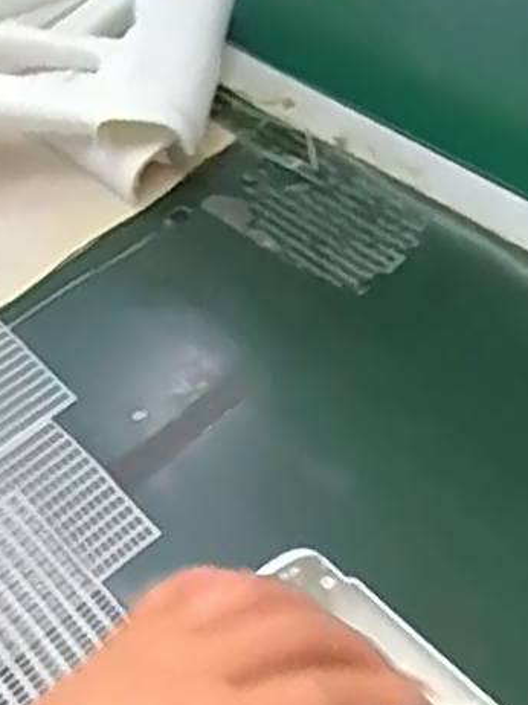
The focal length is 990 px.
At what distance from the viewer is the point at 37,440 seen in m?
0.515

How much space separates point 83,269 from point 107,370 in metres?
0.081

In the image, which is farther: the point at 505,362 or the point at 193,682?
the point at 505,362

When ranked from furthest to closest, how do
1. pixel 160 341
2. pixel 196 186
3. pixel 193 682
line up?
pixel 196 186
pixel 160 341
pixel 193 682

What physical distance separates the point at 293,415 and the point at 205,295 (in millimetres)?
101

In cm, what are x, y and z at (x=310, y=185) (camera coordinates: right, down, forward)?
(2.9, -10.5, 62.5)

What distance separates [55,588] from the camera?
0.468m

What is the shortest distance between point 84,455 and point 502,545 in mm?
215

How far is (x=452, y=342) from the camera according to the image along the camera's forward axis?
0.529m

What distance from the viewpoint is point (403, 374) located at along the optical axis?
52.4 cm

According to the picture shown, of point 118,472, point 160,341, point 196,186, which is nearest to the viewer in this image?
point 118,472

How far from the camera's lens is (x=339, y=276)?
57.8 cm

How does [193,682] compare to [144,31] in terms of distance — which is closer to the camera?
[193,682]

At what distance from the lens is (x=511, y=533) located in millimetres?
492

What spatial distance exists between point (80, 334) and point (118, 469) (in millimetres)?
97

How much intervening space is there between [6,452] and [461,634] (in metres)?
0.246

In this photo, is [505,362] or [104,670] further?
[505,362]

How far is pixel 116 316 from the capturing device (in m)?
0.568

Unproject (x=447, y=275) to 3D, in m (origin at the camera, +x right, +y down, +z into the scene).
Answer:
(0.104, -0.044, 0.563)

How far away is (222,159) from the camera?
0.642m

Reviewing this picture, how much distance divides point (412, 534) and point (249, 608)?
19.8cm

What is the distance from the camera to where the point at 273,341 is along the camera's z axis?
54.4cm

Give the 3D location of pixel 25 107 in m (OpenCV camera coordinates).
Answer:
(-0.155, -0.159, 0.647)
